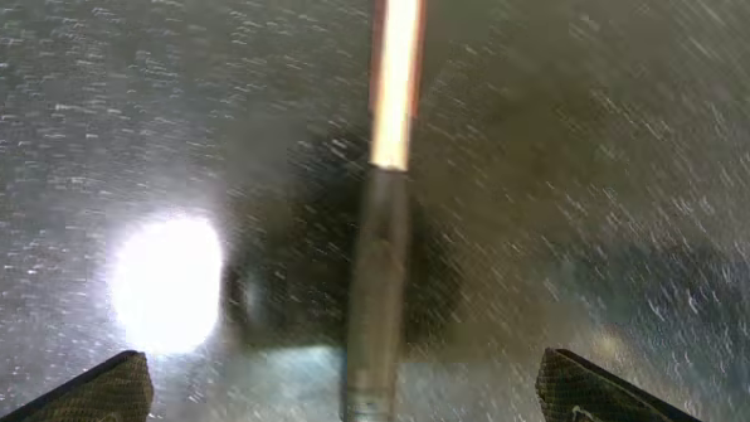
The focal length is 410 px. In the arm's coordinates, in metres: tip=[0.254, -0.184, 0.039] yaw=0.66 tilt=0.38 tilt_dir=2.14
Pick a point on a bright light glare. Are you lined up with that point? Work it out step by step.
Bright light glare: pixel (169, 280)
Going straight down, the gripper lands at: (343, 315)
Offset right in the image ~ -0.055 m
Offset up in the image ~ 0.010 m
Image right, in the arm's axes = (cos(yaw), sin(yaw)) = (cos(0.66), sin(0.66)) = (0.790, 0.613)
Image up, in the arm's axes = (-sin(yaw), cos(yaw)) = (-0.613, 0.790)
Move = offset right * image right + offset up * image up = -0.055 * (0.790, 0.613) + 0.010 * (-0.613, 0.790) = (-0.050, -0.026) m
New position = tip + move = (0.254, -0.184) + (-0.050, -0.026) = (0.204, -0.210) m
Distance to move = sqrt((-0.050)**2 + (-0.026)**2) = 0.056 m
Lined up (within 0.02 m)? 0.056 >= 0.02, so no
